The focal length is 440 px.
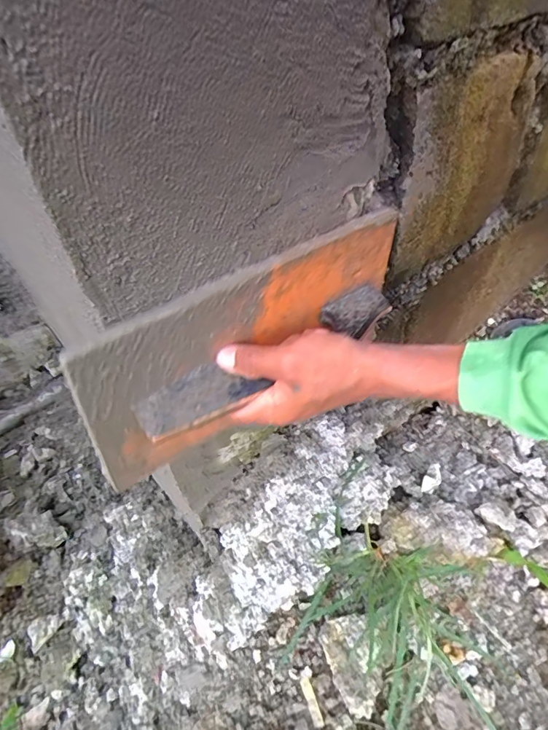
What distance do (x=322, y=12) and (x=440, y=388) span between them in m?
0.240

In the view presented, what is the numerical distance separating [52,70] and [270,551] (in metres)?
0.441

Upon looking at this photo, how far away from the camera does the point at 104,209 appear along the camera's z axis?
0.777 feet

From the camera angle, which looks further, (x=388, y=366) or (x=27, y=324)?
(x=27, y=324)

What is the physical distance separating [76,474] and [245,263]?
0.717 m

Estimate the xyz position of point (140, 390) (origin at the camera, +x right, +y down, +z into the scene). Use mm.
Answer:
(-94, 18, 308)

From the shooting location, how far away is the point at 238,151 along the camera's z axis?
0.269 m

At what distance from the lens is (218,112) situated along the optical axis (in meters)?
0.246

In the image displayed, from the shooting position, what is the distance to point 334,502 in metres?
0.501

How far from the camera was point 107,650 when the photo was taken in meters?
0.581

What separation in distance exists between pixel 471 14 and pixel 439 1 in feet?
0.152

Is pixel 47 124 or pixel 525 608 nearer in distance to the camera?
pixel 47 124

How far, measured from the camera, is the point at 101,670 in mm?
570

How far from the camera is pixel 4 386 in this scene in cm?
109.5

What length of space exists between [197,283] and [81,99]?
0.129 m

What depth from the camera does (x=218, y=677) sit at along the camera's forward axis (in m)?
0.492

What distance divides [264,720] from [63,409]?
0.781 meters

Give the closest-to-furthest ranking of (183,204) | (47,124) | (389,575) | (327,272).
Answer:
1. (47,124)
2. (183,204)
3. (327,272)
4. (389,575)

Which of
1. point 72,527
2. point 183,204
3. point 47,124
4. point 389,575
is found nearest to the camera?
point 47,124

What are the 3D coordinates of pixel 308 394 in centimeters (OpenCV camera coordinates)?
(2.5, 2.1, 31.1)

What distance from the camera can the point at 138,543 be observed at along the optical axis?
0.643m

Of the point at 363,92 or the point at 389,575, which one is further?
the point at 389,575

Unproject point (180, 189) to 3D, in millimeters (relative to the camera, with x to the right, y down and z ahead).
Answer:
(-55, -104, 258)
